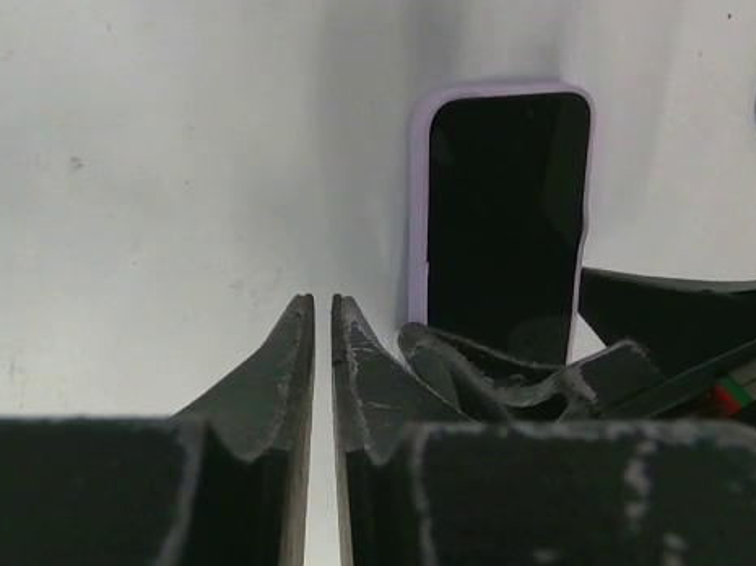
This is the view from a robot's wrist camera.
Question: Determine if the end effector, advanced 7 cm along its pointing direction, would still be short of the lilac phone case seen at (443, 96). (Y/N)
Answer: Y

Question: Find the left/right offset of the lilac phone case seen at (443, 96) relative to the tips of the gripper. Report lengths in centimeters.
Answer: 4.5 cm right

